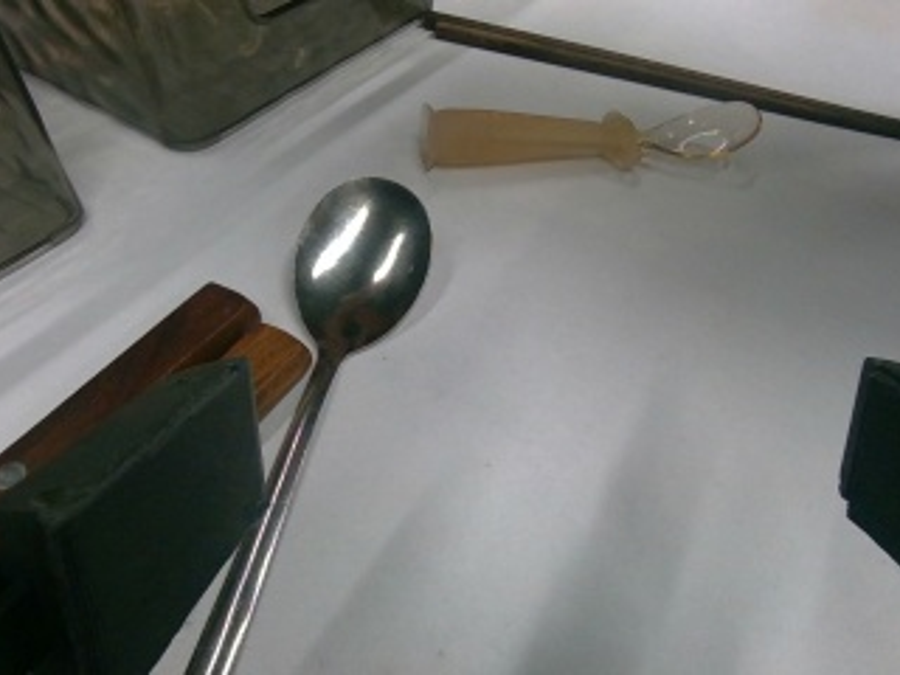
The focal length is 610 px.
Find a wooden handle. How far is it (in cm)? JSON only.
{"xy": [471, 136], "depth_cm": 20.6}
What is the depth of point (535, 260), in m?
0.19
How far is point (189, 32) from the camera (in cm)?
17.8
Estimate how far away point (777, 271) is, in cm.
20.5
